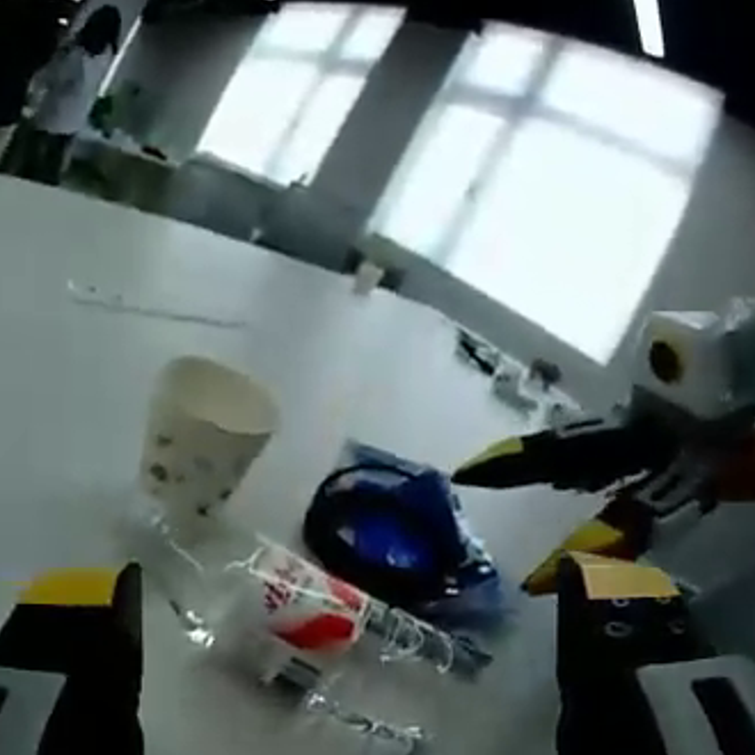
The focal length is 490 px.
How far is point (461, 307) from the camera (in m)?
2.631
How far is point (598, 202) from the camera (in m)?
2.207
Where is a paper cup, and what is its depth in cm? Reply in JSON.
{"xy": [227, 438], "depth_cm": 22.4}
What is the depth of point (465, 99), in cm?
266.7
